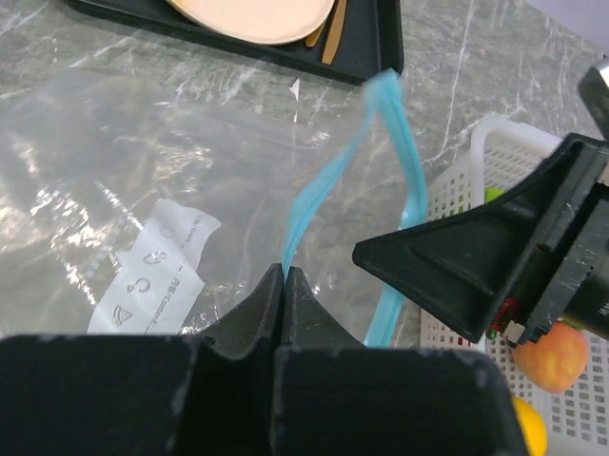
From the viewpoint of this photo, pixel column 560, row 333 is 14.9 inches away.
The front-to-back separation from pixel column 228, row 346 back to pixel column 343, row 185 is 11.9 inches.
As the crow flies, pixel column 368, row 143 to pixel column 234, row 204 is 6.5 inches.
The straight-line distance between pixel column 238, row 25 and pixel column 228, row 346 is 13.5 inches.
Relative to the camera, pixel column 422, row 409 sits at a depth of 1.2 inches.
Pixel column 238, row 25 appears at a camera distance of 13.3 inches.
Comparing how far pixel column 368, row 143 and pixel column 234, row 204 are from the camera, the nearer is pixel column 234, row 204.
